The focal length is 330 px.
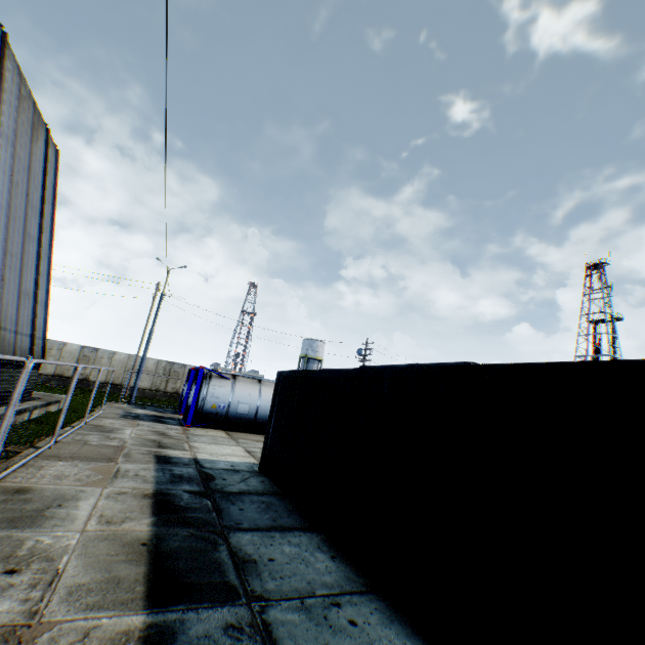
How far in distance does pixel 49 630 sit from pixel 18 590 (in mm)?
764

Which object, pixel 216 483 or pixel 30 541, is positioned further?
pixel 216 483

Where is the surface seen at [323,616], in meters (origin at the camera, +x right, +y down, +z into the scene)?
(0.00, 3.25, 3.60)

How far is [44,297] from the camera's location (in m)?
13.7

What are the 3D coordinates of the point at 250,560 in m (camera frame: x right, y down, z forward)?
(-1.01, 3.31, 4.52)

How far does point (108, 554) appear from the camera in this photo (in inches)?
161

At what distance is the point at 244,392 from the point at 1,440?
40.8ft

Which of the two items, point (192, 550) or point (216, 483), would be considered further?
point (216, 483)

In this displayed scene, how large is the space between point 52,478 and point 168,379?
86.6 feet

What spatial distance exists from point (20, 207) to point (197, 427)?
11.4 m

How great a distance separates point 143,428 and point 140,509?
916 cm

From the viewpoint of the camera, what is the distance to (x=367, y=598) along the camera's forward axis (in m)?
4.10

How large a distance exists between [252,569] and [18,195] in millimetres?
13841

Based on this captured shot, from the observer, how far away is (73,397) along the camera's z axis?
18129 millimetres

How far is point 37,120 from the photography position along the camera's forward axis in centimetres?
1254

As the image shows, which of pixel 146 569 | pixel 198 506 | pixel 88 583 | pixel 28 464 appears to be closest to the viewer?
pixel 88 583

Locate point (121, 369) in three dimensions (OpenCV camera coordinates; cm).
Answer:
(-1814, 422, 2933)

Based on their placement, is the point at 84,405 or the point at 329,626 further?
the point at 84,405

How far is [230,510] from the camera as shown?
20.5 feet

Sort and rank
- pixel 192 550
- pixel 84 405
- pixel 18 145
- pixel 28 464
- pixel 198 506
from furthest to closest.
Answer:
pixel 84 405
pixel 18 145
pixel 28 464
pixel 198 506
pixel 192 550

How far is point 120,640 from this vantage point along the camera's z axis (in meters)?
2.83

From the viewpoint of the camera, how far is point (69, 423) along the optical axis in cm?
1259

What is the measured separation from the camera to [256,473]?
367 inches
